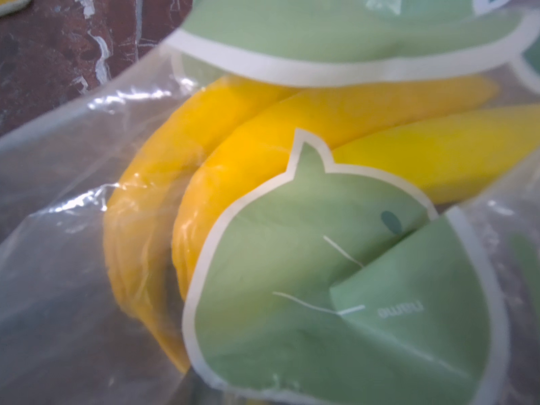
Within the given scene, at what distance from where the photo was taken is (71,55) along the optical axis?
0.193m

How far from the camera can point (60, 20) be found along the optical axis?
0.213m

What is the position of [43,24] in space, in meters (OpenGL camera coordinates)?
(-0.224, 0.164, -0.214)

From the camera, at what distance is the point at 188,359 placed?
93 millimetres

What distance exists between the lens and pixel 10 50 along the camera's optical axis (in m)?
0.206

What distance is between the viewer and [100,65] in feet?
0.608

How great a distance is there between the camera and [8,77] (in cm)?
19.3

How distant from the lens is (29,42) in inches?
8.13

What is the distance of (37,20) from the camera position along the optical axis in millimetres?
217

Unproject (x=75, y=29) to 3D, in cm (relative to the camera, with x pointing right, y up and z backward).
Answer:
(-18.3, 15.2, -20.5)

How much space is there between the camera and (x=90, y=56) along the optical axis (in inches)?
7.50
